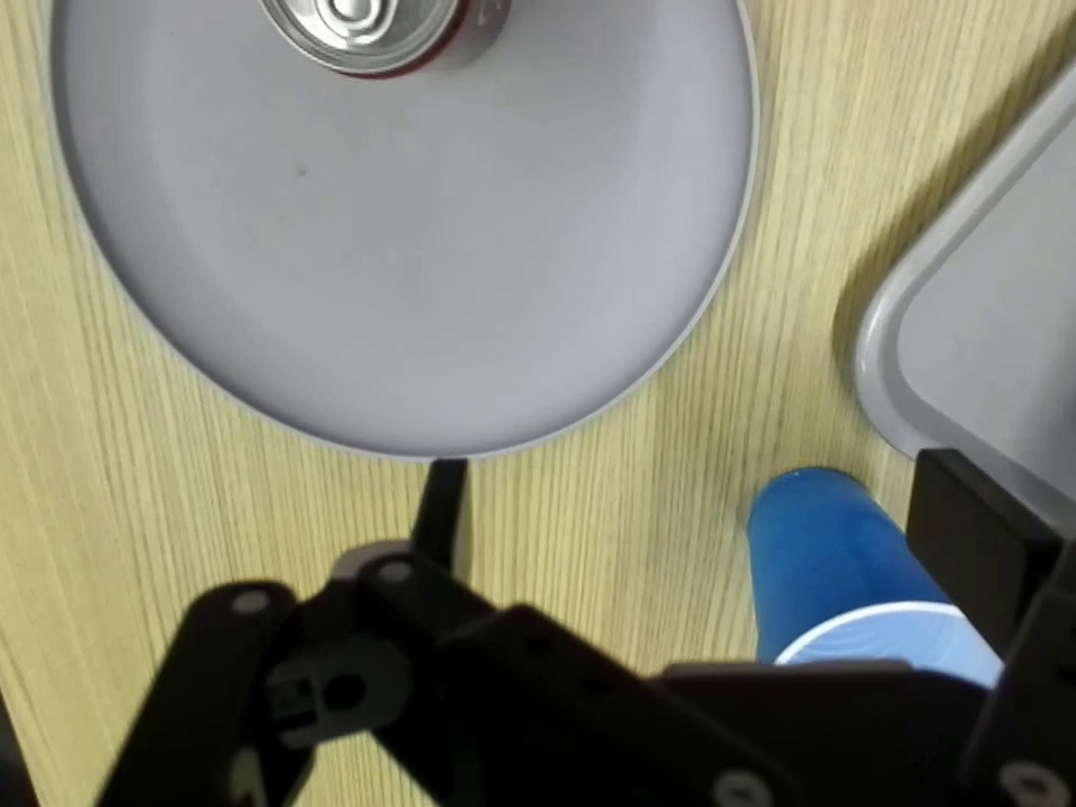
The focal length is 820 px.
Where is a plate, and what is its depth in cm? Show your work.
Pixel: (423, 248)
Opposite edges: (90, 229), (739, 229)
Apparent size = 739 - 90 = 649 px
Real size ≈ 25.8 cm
Distance = focal length * real size / apparent size = 820 * 25.8 / 649 = 32.6 cm
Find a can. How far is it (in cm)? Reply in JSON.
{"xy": [368, 37], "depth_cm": 20.7}
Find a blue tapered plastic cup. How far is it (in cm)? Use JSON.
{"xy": [851, 603], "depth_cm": 26.1}
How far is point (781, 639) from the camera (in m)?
0.27
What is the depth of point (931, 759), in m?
0.09
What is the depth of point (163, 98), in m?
0.32
